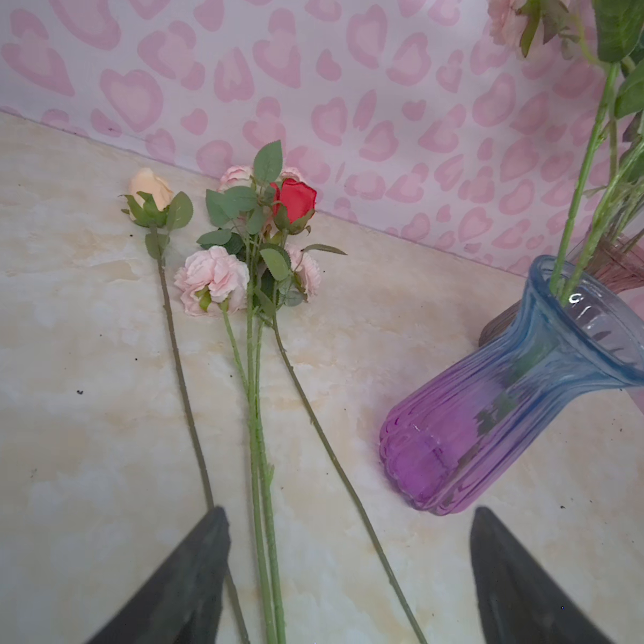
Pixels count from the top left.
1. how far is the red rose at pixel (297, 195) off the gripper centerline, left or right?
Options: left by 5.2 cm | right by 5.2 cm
left by 5.2 cm
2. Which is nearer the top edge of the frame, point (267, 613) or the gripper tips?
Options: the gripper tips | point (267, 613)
the gripper tips
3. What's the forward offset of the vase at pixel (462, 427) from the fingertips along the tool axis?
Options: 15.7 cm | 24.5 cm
15.7 cm
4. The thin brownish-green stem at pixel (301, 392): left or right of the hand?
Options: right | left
left
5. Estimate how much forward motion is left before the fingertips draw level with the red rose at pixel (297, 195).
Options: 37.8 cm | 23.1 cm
37.8 cm
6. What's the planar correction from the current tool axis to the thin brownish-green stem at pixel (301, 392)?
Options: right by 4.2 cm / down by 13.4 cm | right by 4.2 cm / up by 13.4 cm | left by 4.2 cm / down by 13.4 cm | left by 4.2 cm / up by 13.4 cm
left by 4.2 cm / down by 13.4 cm
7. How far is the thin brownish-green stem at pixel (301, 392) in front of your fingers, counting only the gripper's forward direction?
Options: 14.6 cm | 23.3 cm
23.3 cm
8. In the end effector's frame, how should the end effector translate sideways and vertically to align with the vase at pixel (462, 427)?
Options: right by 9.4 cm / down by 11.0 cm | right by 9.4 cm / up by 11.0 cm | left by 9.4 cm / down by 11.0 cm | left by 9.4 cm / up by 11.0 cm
right by 9.4 cm / down by 11.0 cm
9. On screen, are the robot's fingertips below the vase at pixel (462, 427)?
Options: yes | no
yes
